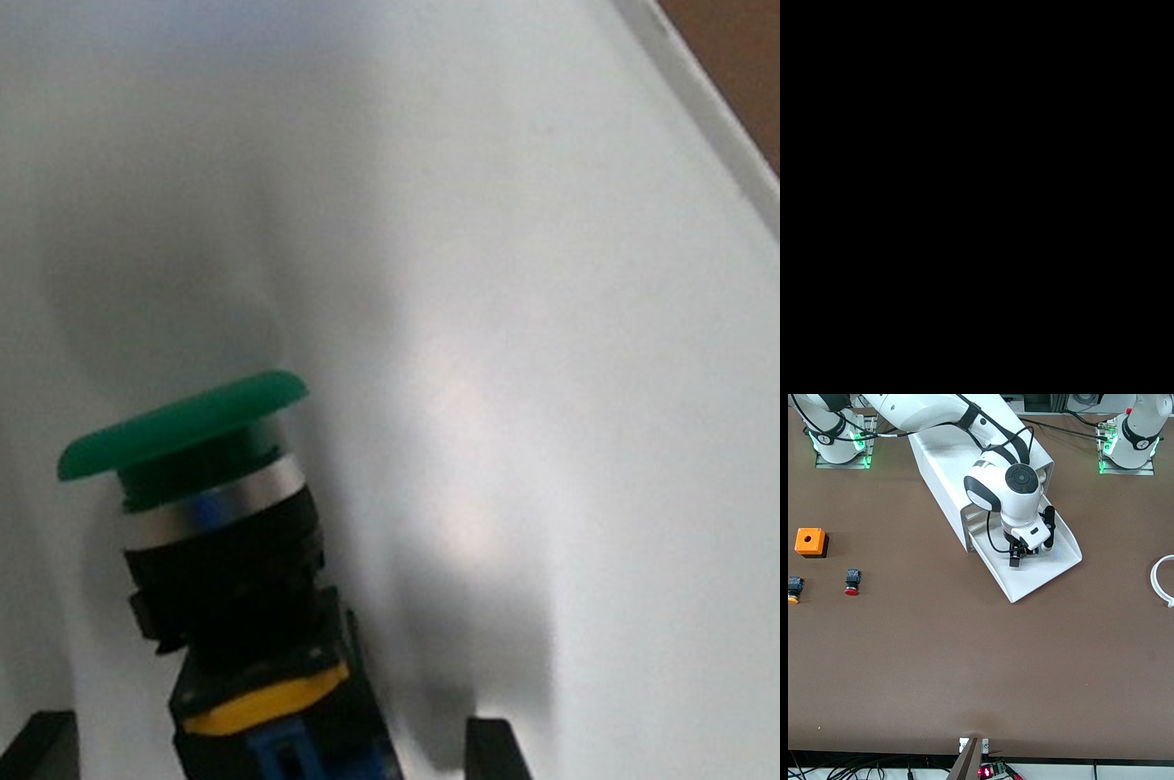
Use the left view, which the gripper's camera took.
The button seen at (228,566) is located 5.4 cm from the end effector's fingertips.
